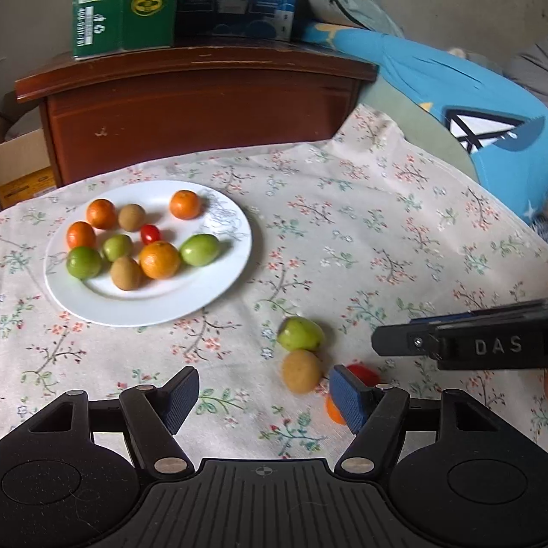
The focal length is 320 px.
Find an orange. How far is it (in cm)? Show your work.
Position in the image: (158, 259)
Edges: (153, 242), (167, 278)
Apparent size = sqrt((167 - 153)**2 + (278 - 242)**2) = 39 px
Actual size ~ 3.3 cm
Distance = focal length * actual size / apparent size = 320 * 3.3 / 39 = 27.1 cm
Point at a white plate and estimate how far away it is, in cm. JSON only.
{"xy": [94, 300], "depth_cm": 24.1}
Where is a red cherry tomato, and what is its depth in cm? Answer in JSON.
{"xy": [151, 234], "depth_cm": 28.5}
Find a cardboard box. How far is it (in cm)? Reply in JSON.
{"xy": [263, 25], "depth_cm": 44.4}
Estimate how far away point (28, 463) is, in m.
0.05
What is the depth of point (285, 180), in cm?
39.5
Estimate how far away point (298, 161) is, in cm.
44.9
